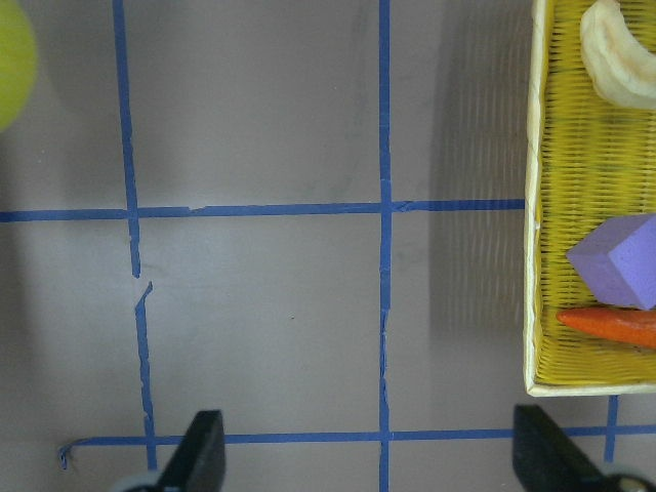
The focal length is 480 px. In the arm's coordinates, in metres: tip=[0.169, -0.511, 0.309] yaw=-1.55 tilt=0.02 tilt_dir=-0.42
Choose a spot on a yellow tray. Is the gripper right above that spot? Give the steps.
Yellow tray: at (590, 169)
Spot straight below the gripper: (342, 279)
Gap right in the image: about 0.234 m
Gap up in the image: about 0.101 m
Image right, in the arm's axes = (cos(yaw), sin(yaw)) = (cos(-1.55), sin(-1.55)) = (0.021, -1.000)
Image up, in the arm's axes = (-sin(yaw), cos(yaw)) = (1.000, 0.021)
Move = gap right * image right + gap up * image up = 0.234 * (0.021, -1.000) + 0.101 * (1.000, 0.021) = (0.106, -0.232) m
Goal = tip + move = (0.169, -0.511) + (0.106, -0.232) = (0.275, -0.743) m
Length of the move = sqrt(0.106^2 + (-0.232)^2) = 0.255 m
Lined up (within 0.02 m)? 0.255 >= 0.02, so no
